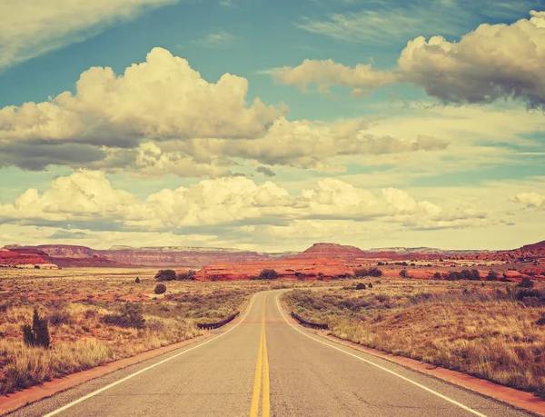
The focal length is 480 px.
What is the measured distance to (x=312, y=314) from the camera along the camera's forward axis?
47.6 metres

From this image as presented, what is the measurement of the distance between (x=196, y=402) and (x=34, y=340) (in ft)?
32.2

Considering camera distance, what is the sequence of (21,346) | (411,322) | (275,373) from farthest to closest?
(411,322) → (21,346) → (275,373)

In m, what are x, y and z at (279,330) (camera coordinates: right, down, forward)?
(0.48, 8.50, 33.31)

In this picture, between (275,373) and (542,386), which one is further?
(275,373)

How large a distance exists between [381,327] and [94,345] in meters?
16.0

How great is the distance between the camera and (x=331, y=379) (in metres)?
12.3

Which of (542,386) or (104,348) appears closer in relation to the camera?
(542,386)

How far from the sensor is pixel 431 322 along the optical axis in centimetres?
2334

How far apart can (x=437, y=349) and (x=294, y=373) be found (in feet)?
23.1

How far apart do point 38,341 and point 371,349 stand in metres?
13.6

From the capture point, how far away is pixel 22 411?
29.8ft

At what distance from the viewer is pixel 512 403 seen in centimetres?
981

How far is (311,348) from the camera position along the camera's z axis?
20.8 metres

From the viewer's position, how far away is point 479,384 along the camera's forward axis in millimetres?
12219

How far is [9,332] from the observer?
20.2 metres

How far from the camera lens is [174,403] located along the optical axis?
369 inches

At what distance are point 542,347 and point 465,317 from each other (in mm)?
8766

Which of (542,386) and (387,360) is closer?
(542,386)

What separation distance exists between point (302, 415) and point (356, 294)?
58.0 meters

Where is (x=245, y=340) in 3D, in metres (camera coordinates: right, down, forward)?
(-1.42, 6.98, 25.30)

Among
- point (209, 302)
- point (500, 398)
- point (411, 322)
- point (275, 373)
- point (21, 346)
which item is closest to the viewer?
point (500, 398)

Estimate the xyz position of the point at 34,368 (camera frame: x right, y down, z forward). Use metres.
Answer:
(-6.41, 4.30, 12.83)
